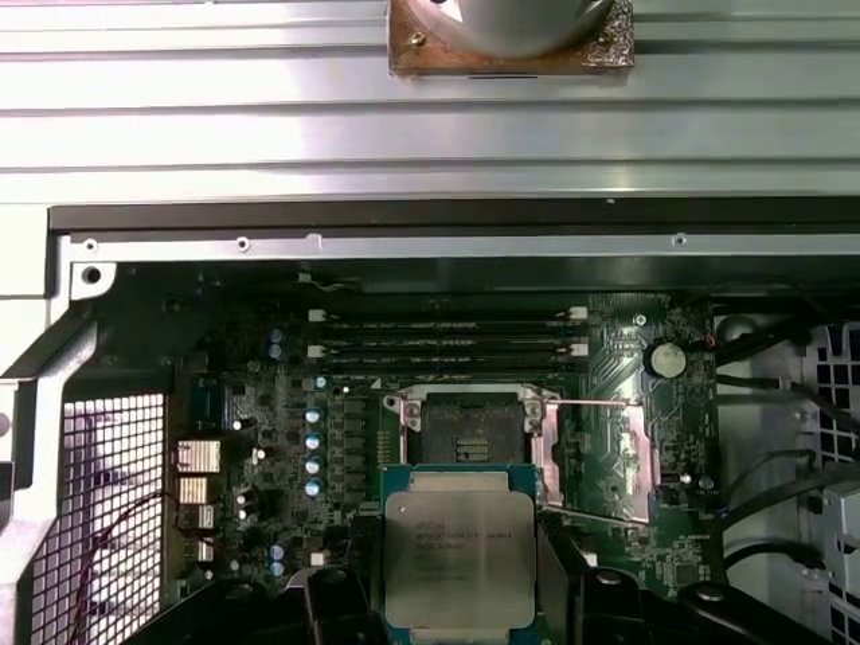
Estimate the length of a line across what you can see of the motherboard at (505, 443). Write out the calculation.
Actual size ~ 30.4 cm
Edge pixels: (176, 441), (717, 445)
Size in pixels = sqrt((717 - 176)**2 + (445 - 441)**2) = 541 px
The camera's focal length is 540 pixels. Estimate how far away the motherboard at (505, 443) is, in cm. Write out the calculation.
Distance from the camera = focal length * actual size / size in pixels = 540 * 30.4 / 541 = 30.3 cm
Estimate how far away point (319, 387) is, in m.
0.312
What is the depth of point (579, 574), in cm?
11.4
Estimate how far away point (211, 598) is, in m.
0.101
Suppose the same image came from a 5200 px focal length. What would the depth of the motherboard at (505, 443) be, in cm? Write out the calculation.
Distance from the camera = focal length * actual size / size in pixels = 5200 * 30.4 / 541 = 292.2 cm
